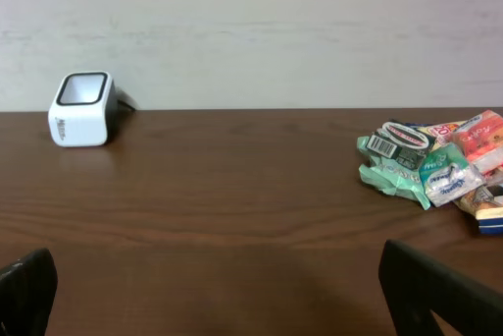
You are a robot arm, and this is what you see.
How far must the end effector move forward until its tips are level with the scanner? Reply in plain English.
0.394 m forward.
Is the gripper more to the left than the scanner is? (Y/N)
N.
